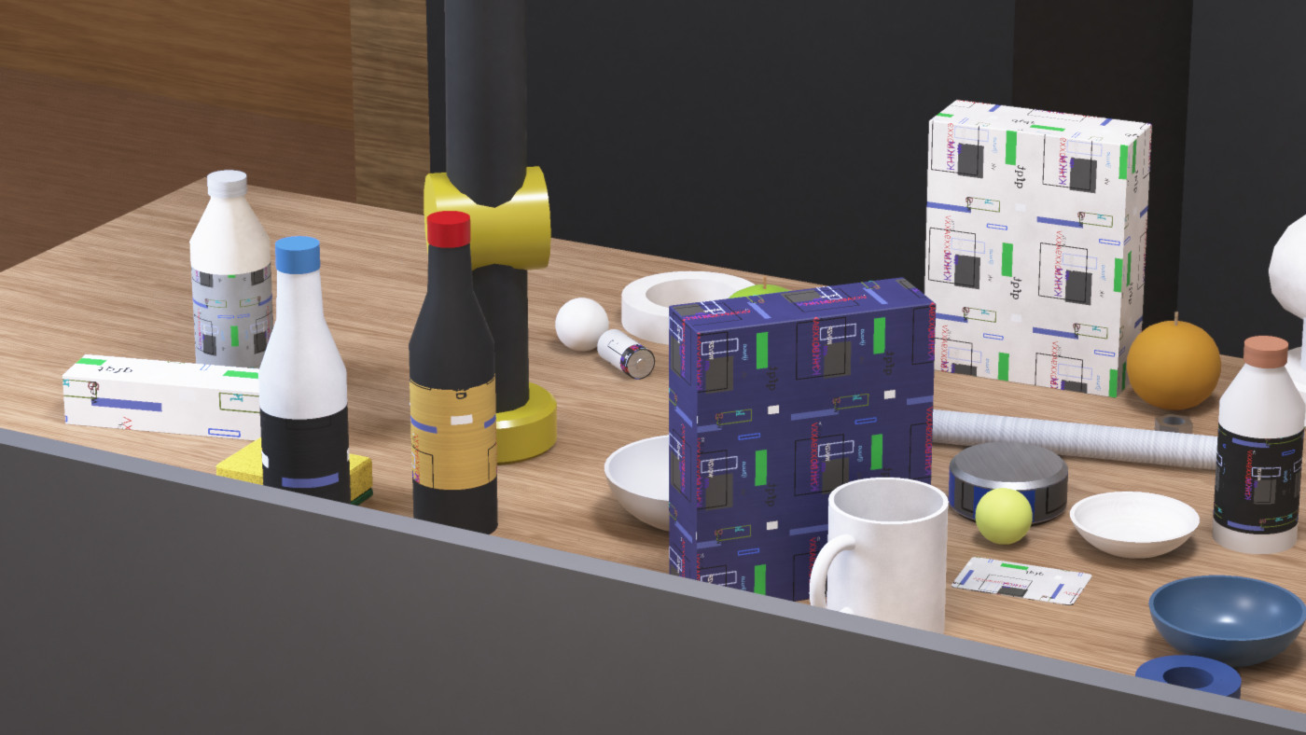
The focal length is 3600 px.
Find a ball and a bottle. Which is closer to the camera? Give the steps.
Ball: pixel (581, 324), depth ≈ 286.6 cm
Bottle: pixel (1259, 453), depth ≈ 248.5 cm
Compare the depths: 248.5 < 286.6
Closer to the camera: bottle
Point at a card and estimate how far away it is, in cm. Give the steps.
Pixel: (1021, 581)
Edges: (961, 572), (1082, 590)
Span in the image = √((1082 - 961)² + (590 - 572)²) = 122 px
Real span ≈ 8.5 cm
Depth = focal length · real span / span in the image = 3600 · 8.5 / 122 = 250.8 cm
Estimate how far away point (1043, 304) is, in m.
2.79
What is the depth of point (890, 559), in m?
2.34
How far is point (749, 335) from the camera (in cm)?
235.8
